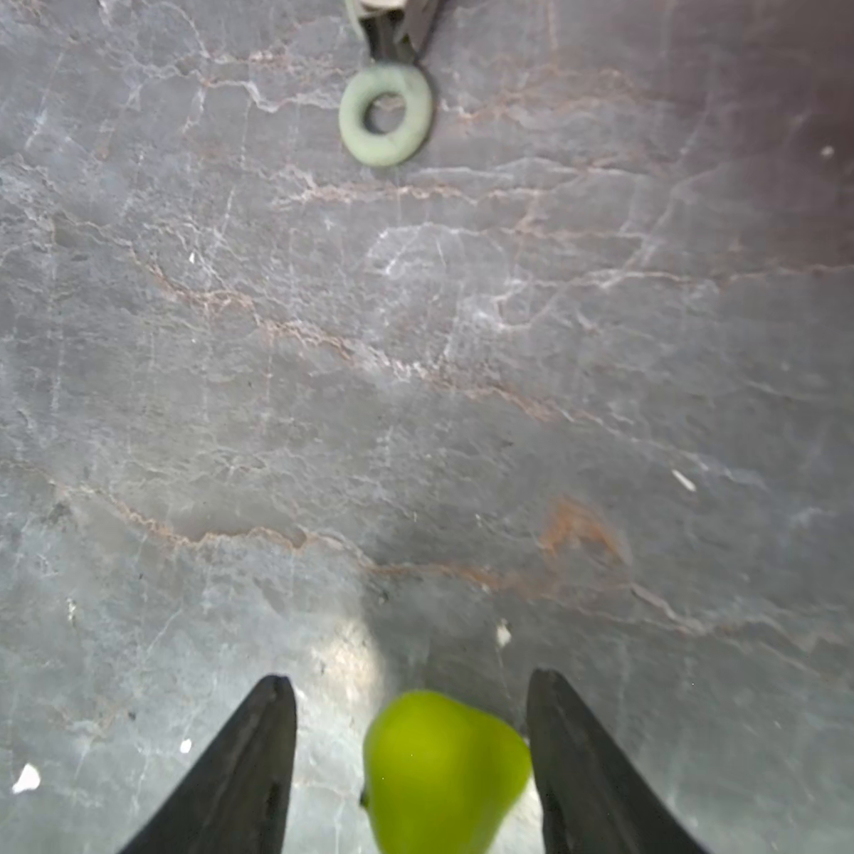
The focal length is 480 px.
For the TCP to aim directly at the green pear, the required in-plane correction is 0.8 centimeters right and 0.9 centimeters down.
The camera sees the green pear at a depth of 9.4 centimeters.
